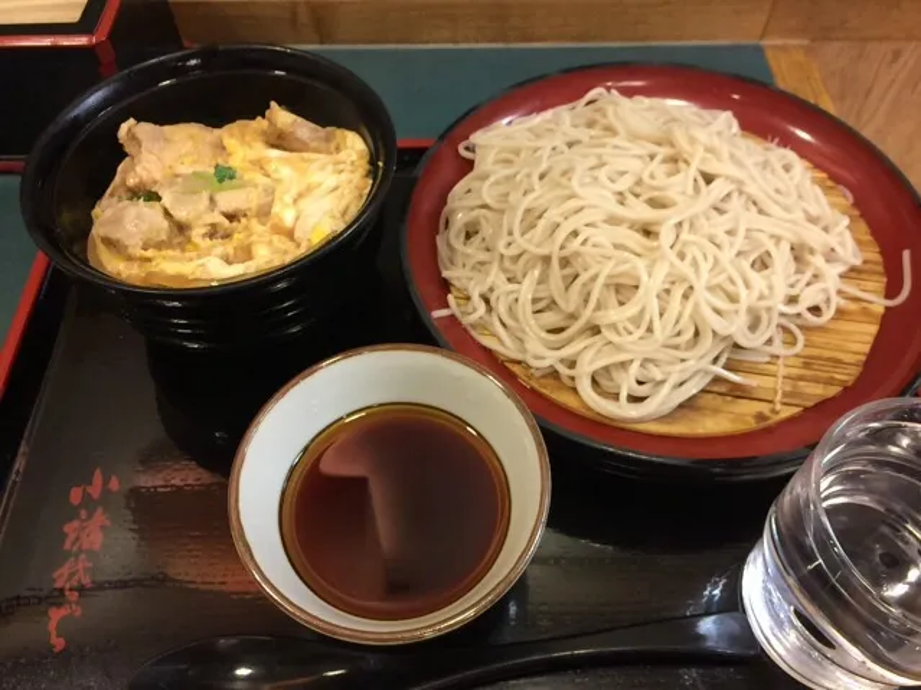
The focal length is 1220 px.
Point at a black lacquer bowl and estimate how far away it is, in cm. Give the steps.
Location: (211, 101)
Endpoints: (23, 176), (384, 196)
Apparent span = √((384 − 23)² + (196 − 176)²) = 362 px
Actual span ≈ 13.4 cm
Depth = focal length × actual span / apparent span = 1220 × 13.4 / 362 = 45.2 cm
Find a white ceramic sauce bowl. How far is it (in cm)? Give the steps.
Location: (359, 393)
Endpoints: (232, 520), (538, 431)
Apparent span = √((538 − 232)² + (520 − 431)²) = 319 px
Actual span ≈ 10.2 cm
Depth = focal length × actual span / apparent span = 1220 × 10.2 / 319 = 39.0 cm
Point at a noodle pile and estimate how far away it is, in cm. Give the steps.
Location: (640, 249)
Endpoints: (441, 232), (908, 271)
Apparent span = √((908 − 441)² + (271 − 232)²) = 469 px
Actual span ≈ 18.1 cm
Depth = focal length × actual span / apparent span = 1220 × 18.1 / 469 = 47.1 cm
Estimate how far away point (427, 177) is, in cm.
49.1
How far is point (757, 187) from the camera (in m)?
0.48
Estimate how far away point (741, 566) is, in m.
0.41
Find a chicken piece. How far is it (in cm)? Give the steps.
Location: (167, 150)
Endpoints: (128, 154), (222, 146)
Apparent span = √((222 − 128)² + (154 − 146)²) = 94 px
Actual span ≈ 3.6 cm
Depth = focal length × actual span / apparent span = 1220 × 3.6 / 94 = 46.7 cm
